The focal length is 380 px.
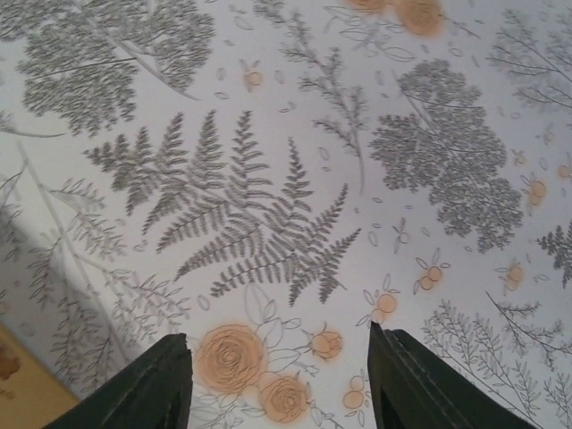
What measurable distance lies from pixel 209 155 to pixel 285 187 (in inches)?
1.84

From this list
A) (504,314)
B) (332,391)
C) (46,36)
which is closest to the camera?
(46,36)

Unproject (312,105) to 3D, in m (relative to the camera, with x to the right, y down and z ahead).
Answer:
(0.015, -0.064, 0.227)

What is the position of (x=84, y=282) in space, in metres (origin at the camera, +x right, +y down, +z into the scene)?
(-0.106, 0.036, 0.199)

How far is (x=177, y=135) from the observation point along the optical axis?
210mm

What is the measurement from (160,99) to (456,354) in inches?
9.37

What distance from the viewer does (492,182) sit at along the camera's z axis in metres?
0.253

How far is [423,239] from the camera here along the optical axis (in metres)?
0.242

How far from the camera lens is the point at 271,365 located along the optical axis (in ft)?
0.723

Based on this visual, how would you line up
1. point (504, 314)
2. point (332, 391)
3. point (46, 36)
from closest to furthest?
point (46, 36)
point (332, 391)
point (504, 314)

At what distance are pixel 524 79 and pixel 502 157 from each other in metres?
0.056

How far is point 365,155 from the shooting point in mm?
234

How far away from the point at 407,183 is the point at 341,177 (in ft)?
0.144

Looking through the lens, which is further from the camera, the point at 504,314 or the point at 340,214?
the point at 504,314

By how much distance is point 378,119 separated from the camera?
0.775 ft

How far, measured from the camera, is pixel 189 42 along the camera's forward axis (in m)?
0.212

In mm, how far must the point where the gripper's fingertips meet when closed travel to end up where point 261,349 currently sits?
132

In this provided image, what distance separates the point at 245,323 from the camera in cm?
21.7

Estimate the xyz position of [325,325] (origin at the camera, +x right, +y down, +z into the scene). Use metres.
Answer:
(0.023, 0.066, 0.228)

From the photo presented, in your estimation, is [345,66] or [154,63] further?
[345,66]

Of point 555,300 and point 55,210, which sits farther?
point 555,300

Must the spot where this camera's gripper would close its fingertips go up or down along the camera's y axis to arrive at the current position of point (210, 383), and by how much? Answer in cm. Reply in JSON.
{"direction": "down", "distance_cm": 6.0}

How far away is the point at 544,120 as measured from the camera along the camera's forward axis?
0.263 metres

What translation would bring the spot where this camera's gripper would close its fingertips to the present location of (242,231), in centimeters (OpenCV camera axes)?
(-2.5, -2.5, 12.2)

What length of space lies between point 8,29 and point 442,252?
0.274 meters

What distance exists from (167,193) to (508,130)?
0.223 meters

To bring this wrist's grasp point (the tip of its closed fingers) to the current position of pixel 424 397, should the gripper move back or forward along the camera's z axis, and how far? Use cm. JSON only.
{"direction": "back", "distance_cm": 2.8}
